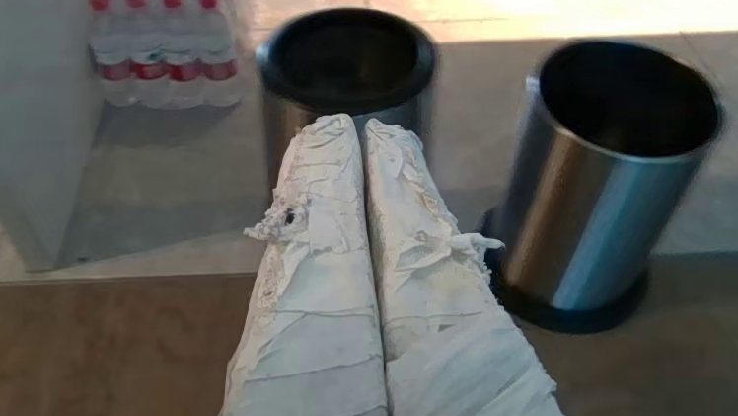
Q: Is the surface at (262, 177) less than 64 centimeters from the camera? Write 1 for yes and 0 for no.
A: 0
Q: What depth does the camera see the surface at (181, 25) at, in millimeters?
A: 1029 millimeters
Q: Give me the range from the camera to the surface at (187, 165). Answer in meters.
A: 1.054 meters
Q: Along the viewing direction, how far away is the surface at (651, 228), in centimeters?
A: 75.3 centimeters
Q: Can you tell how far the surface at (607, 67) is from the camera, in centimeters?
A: 79.4 centimeters
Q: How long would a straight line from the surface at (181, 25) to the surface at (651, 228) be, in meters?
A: 0.762 meters
